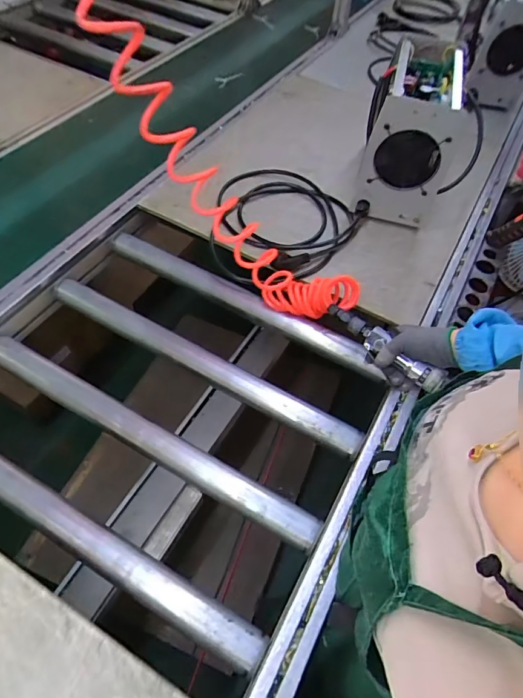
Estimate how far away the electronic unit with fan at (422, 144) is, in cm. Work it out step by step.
Endpoints: (454, 44), (371, 218)
Actual size ~ 36.6 cm
Apparent size = sqrt((454 - 371)**2 + (218 - 44)**2) = 193 px
Focal length ~ 430 px
Depth = focal length * actual size / apparent size = 430 * 36.6 / 193 = 81.5 cm
